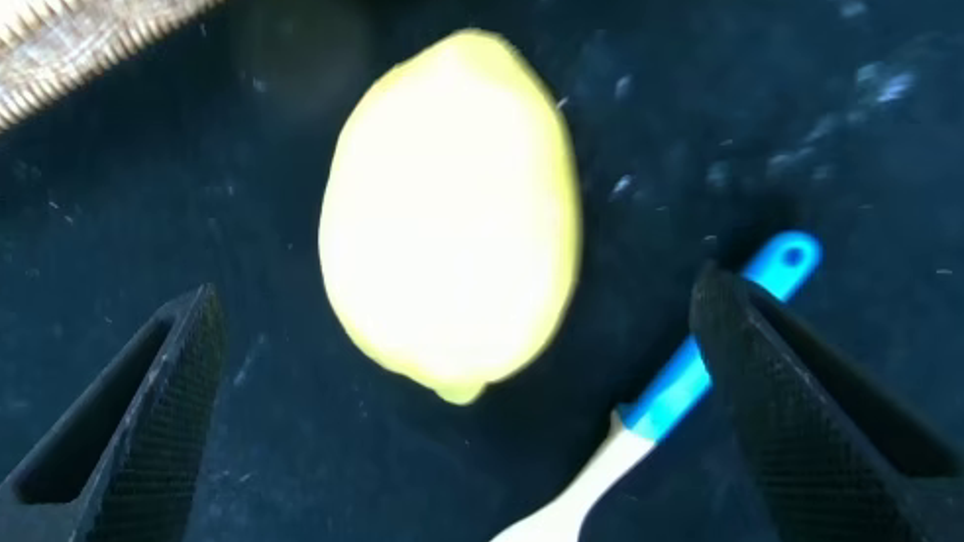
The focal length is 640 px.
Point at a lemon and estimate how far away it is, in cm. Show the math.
Location: (450, 203)
Opposite edges: (367, 90), (538, 351)
Span in pixels = √((538 - 367)² + (351 - 90)²) = 312 px
True span ≈ 7.2 cm
Depth = focal length · true span / span in pixels = 640 · 7.2 / 312 = 14.8 cm
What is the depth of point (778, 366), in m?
0.095
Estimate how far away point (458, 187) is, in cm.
13.7
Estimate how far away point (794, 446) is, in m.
0.092
